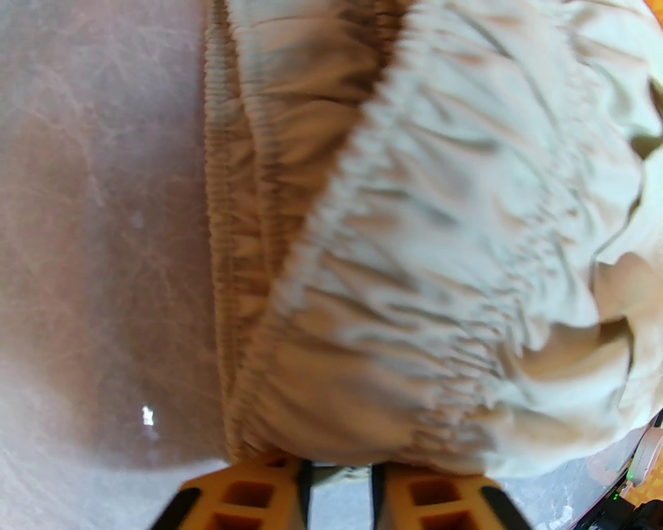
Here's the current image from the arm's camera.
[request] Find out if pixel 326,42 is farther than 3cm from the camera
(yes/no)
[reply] Yes
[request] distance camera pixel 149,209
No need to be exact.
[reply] Approximately 3in.
